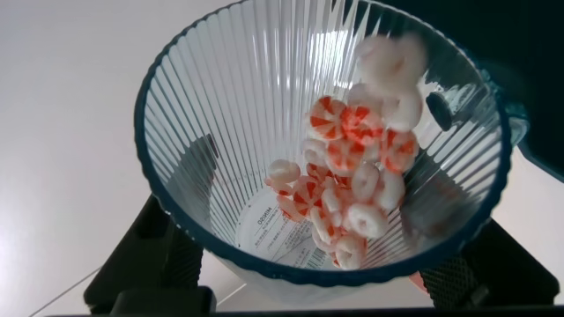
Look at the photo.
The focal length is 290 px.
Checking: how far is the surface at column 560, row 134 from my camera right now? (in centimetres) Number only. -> 12.2
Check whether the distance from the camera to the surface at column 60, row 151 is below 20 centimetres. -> no
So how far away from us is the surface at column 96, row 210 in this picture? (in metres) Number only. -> 0.421
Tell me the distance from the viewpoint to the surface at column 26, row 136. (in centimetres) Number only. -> 33.9
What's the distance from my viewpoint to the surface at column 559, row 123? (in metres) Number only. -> 0.123
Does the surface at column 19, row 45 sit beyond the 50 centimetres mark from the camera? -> no
